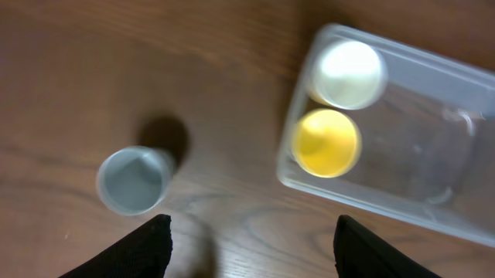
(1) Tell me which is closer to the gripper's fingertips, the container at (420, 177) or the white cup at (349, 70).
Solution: white cup
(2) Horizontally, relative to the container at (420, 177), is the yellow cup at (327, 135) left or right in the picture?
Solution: left
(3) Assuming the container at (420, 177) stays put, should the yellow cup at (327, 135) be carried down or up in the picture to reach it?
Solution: down
